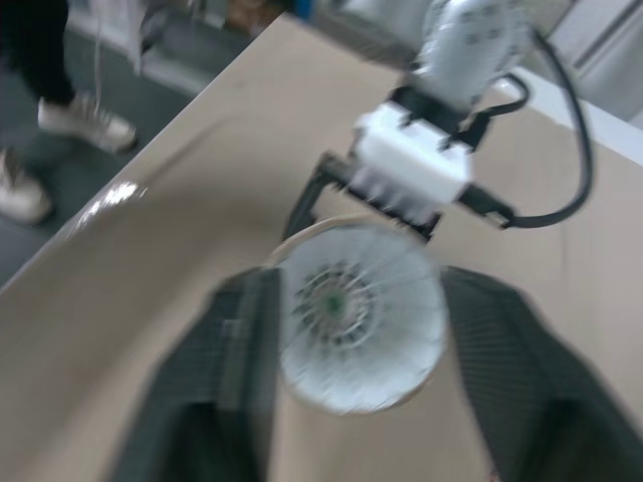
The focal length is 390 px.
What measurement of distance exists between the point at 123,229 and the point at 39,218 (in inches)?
35.07

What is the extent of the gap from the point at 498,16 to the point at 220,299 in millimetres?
173

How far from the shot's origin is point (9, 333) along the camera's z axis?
204mm

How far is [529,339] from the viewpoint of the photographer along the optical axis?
6.7 centimetres

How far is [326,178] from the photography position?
0.182 m

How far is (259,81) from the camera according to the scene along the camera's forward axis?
386 mm

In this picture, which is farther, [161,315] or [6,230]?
[6,230]

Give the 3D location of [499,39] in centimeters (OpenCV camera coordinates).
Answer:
(7.9, -9.1, 17.4)

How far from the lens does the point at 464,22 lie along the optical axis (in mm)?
172

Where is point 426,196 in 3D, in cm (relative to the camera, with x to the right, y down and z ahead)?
(4.4, -2.0, 16.9)

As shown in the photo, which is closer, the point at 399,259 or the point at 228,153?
the point at 399,259

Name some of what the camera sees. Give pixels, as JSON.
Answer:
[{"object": "shuttlecock", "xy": [357, 316]}]

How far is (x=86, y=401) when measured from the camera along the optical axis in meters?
0.200

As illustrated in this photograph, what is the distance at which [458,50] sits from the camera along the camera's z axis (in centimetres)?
17.8

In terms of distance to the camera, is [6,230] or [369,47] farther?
[6,230]

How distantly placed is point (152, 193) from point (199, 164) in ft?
0.151

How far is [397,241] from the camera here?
14.3cm

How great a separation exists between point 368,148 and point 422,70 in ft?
0.188
